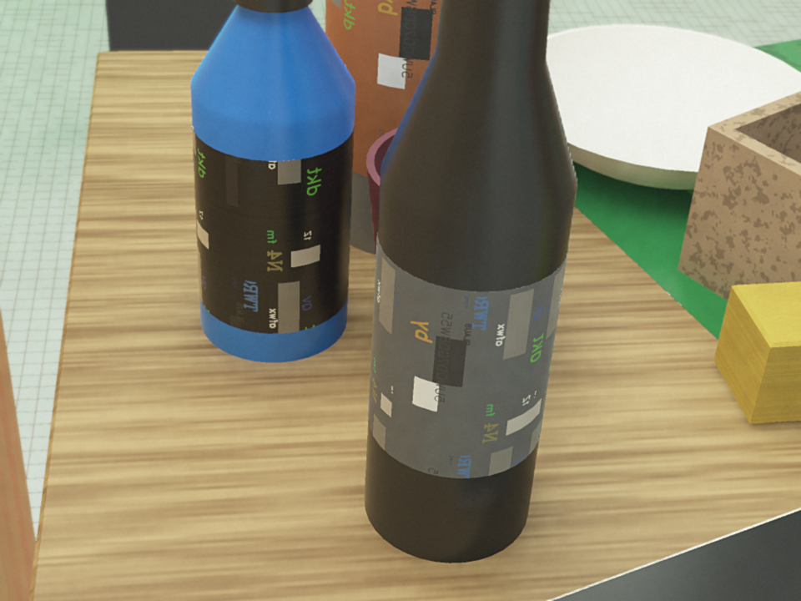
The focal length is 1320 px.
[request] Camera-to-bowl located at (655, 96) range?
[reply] Approximately 751 mm.
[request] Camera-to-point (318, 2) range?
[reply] Around 3075 mm.
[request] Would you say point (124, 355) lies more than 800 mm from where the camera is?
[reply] No
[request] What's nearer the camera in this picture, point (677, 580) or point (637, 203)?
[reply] Point (677, 580), it seems.
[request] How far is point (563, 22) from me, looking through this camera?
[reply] Roughly 3059 mm.
